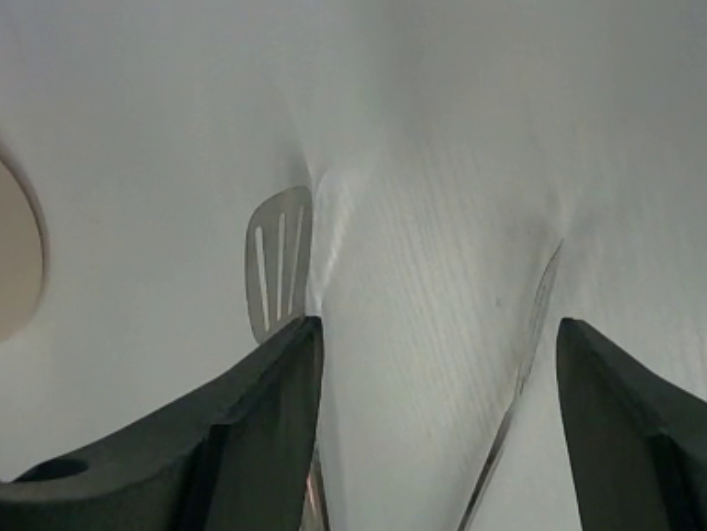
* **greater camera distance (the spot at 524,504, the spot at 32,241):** The spot at 32,241.
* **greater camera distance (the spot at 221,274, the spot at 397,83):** The spot at 221,274.
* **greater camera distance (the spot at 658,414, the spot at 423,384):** The spot at 423,384.
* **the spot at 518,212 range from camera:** 10.2 in.
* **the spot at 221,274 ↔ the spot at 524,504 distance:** 6.3 in.
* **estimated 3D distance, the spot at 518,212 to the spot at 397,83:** 2.6 in.
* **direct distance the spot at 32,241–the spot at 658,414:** 12.2 in.
